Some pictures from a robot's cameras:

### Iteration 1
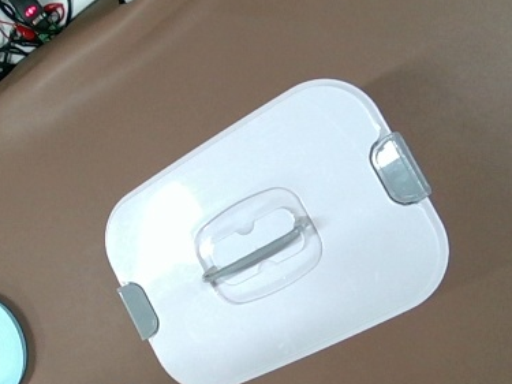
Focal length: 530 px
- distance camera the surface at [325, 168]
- Estimated at 0.514 metres.

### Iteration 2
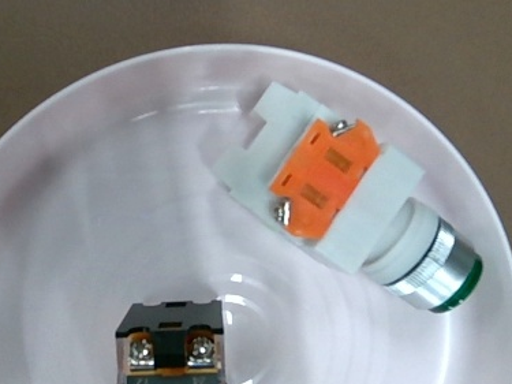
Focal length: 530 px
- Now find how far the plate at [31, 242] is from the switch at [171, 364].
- Estimated: 0.058 metres.

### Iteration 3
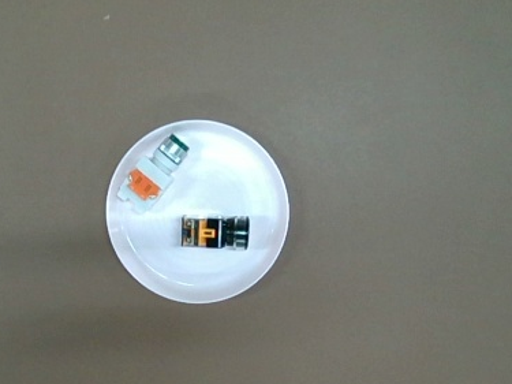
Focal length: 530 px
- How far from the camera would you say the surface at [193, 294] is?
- Roughly 0.535 metres from the viewpoint.
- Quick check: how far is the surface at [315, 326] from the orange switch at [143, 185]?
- Approximately 0.230 metres.
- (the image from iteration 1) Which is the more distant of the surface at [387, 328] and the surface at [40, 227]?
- The surface at [40, 227] sits farther back.
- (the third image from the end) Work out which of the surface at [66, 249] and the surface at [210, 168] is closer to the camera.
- The surface at [210, 168] is closer to the camera.
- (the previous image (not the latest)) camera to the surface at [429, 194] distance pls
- About 0.166 metres from the camera.
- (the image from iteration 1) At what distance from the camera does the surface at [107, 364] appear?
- The camera is 0.763 metres from the surface at [107, 364].
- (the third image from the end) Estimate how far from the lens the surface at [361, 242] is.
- Close to 0.506 metres.
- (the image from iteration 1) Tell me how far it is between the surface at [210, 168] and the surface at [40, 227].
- Around 0.385 metres, point to point.
